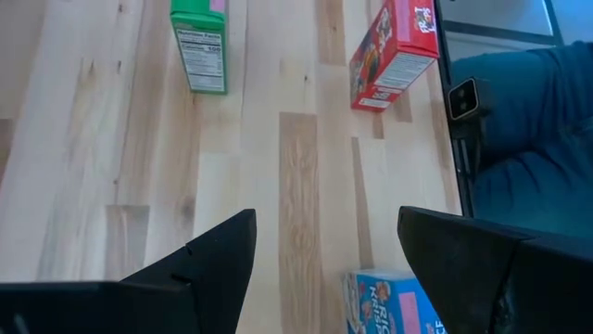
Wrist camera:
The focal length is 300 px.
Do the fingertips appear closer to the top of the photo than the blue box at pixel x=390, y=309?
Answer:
Yes.
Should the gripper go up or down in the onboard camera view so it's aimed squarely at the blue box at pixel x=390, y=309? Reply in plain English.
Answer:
Down, as the camera sees it.
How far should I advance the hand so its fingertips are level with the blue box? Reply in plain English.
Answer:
About 7.6 cm, forward only.
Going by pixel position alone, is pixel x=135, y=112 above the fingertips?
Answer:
Yes.
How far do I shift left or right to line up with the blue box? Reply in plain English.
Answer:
Close to 5.7 cm to the right.
